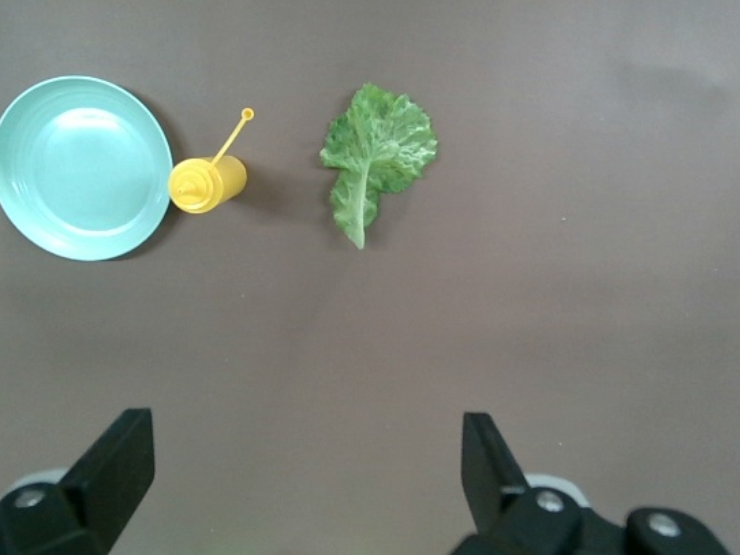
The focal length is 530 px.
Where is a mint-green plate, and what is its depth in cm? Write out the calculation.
Pixel: (81, 153)
Opposite edges: (81, 77), (81, 259)
Size in pixels = 259 − 77 = 182 px
Physical size ≈ 19.8 cm
Distance from the camera = focal length × physical size ÷ size in pixels = 530 × 19.8 ÷ 182 = 57.7 cm
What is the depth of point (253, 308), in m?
0.621
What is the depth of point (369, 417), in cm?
64.5
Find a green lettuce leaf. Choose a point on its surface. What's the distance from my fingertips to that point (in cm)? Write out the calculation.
Where the fingertips would meet: at (312, 424), depth ≈ 16.4 cm
Green lettuce leaf: at (381, 144), depth ≈ 57.3 cm
Ahead = object depth − fingertip depth = 57.3 − 16.4 = 40.9 cm
Right of the fingertips ≈ 4.8 cm
Down from the fingertips ≈ -15.5 cm
Distance = √(ahead² + right² + down²) = √(40.9² + 4.8² + (-15.5)²) = 44.0 cm
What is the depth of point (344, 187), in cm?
58.0
